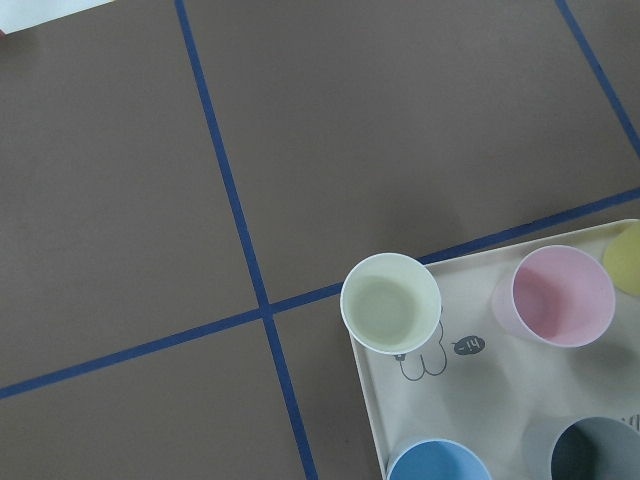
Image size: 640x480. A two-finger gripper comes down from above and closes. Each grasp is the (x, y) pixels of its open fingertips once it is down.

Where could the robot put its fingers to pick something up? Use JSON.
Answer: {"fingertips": [[353, 260], [377, 361]]}

